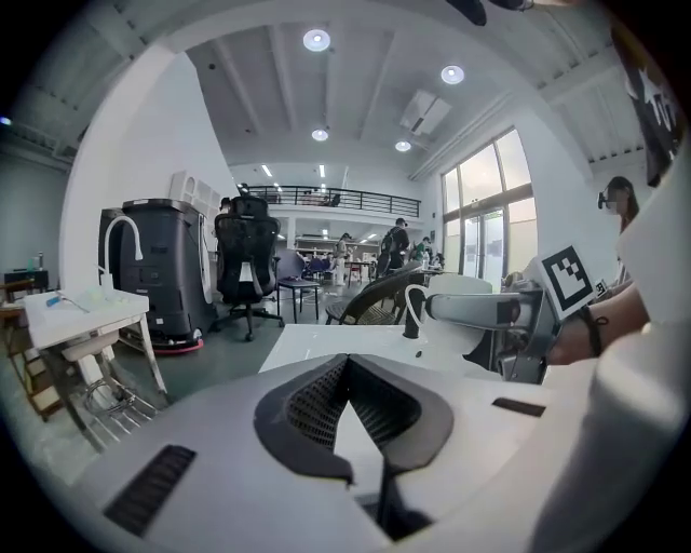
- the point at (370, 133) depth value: 487.5 cm
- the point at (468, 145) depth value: 338.5 cm
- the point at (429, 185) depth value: 556.3 cm
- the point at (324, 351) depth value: 32.5 cm
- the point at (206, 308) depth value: 109.8 cm
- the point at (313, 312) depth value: 205.2 cm
